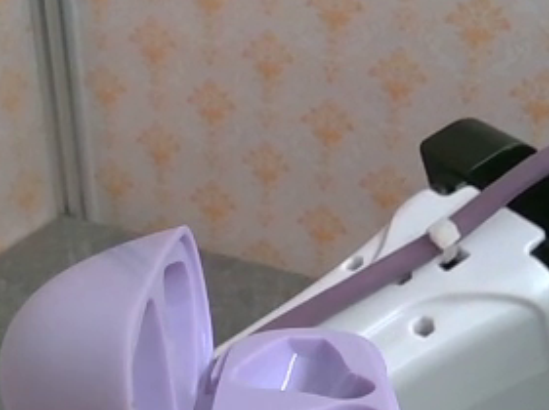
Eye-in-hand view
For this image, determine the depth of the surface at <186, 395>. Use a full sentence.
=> The estimated depth of the surface at <186, 395> from the camera is 77 millimetres.
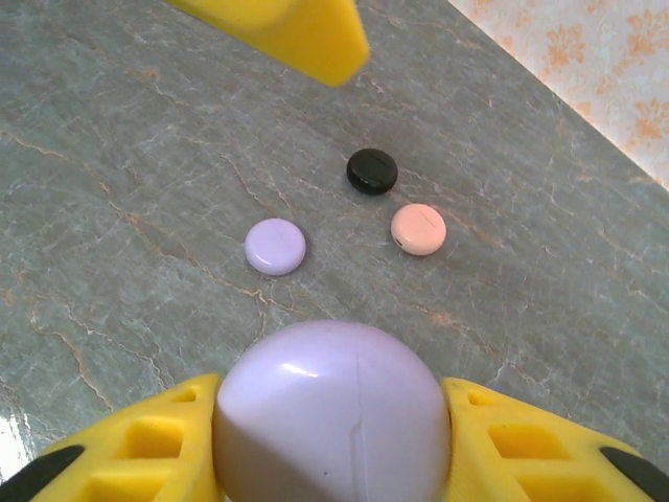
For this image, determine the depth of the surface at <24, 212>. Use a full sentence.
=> The estimated depth of the surface at <24, 212> from the camera is 328 millimetres.
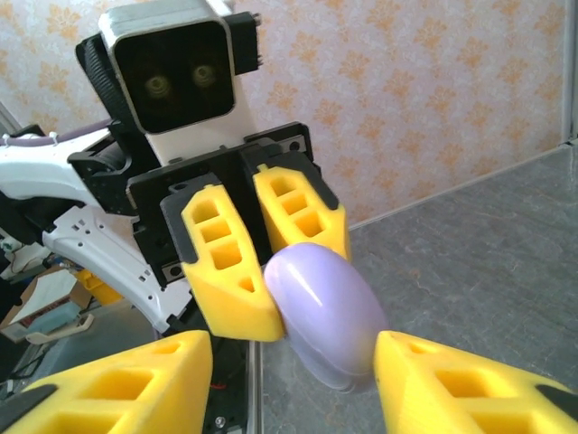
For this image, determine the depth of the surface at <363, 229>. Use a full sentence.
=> The estimated depth of the surface at <363, 229> from the camera is 711 millimetres.
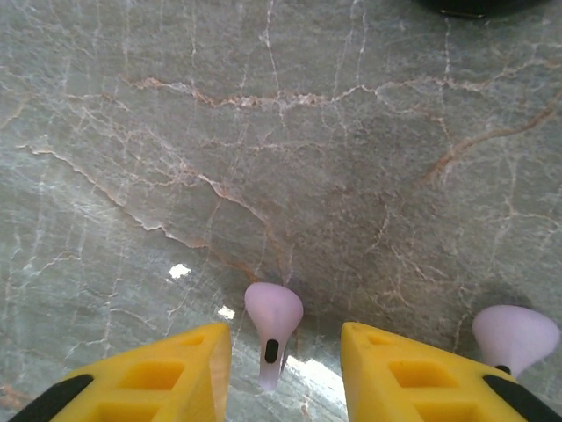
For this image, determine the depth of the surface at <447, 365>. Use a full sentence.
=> The estimated depth of the surface at <447, 365> from the camera is 67 millimetres.
